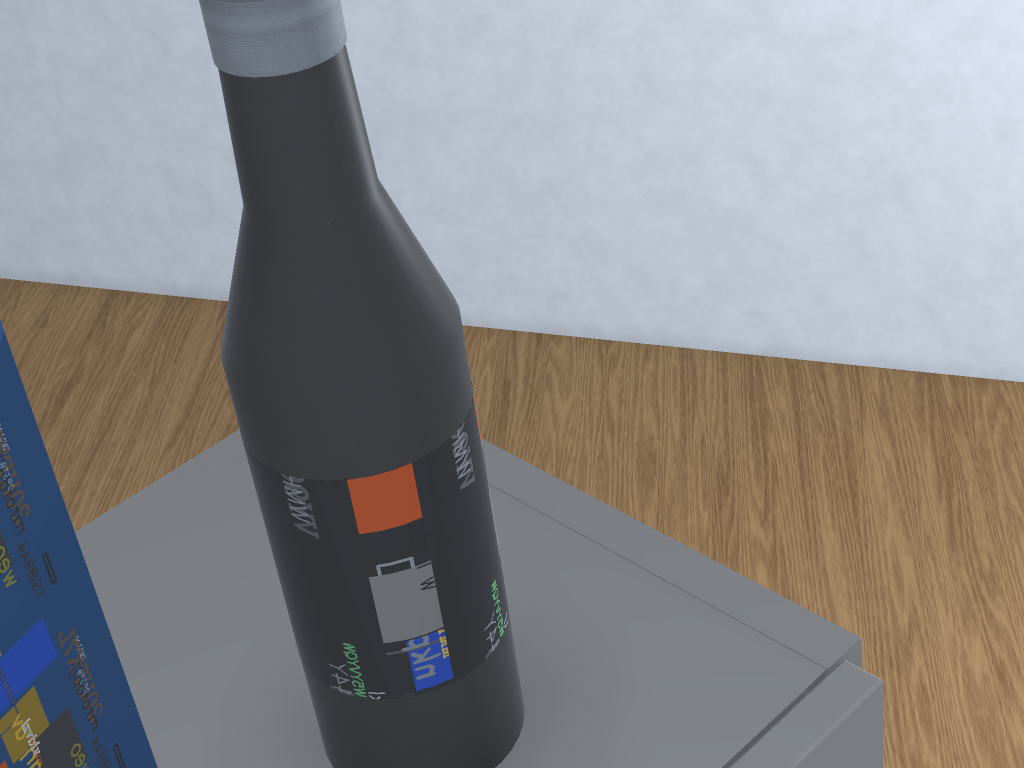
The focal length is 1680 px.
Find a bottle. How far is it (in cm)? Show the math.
Position in the image: (357, 414)
Edge pixels: (233, 402), (467, 363)
Apparent span = sqrt((467 - 233)^2 + (402 - 363)^2) = 237 px
Real span: about 5.8 cm
Distance = focal length * real span / apparent span = 1680 * 5.8 / 237 = 41.1 cm
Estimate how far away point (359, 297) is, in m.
0.387
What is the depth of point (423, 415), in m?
0.403
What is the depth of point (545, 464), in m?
3.159
